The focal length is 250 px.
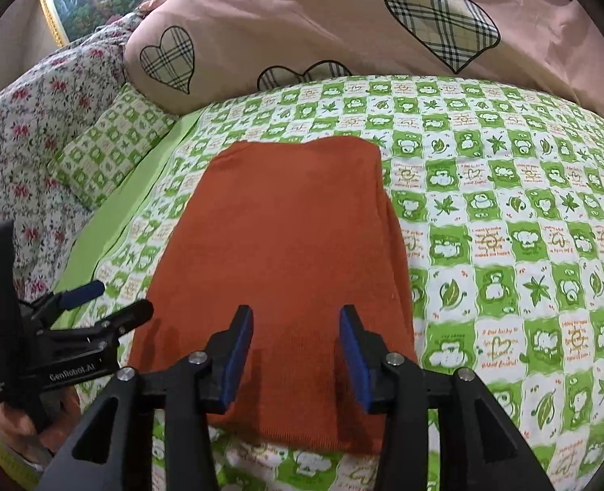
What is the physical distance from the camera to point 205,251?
212 millimetres

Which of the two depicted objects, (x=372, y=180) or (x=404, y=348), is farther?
(x=372, y=180)

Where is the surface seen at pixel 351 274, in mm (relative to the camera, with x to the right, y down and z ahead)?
(33, 19, 163)

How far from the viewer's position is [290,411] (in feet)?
0.399

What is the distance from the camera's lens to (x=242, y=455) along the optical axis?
0.407ft

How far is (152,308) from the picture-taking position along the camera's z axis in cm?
16.4

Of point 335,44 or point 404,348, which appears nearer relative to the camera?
point 404,348

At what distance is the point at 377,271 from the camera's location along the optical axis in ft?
0.522

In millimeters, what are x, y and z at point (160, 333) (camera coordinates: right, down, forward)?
(-118, 73, 176)

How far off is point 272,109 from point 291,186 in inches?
8.98

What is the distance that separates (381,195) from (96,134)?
0.637 m

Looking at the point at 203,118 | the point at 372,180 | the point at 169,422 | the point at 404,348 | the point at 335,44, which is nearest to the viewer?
the point at 169,422

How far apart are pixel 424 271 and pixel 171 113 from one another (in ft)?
2.214

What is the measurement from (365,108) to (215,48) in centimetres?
32.6

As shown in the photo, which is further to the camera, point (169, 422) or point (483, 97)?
point (483, 97)

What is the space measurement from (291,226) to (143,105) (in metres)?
0.591

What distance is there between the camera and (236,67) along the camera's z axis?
389 mm

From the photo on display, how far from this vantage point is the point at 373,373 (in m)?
0.072

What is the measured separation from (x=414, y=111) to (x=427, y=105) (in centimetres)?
2.7

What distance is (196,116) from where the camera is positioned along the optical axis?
47.5 cm

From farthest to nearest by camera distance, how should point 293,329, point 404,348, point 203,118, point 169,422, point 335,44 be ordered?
point 203,118
point 335,44
point 293,329
point 404,348
point 169,422

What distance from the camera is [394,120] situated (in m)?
0.277

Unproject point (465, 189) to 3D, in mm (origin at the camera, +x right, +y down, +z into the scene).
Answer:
(164, -56, 207)
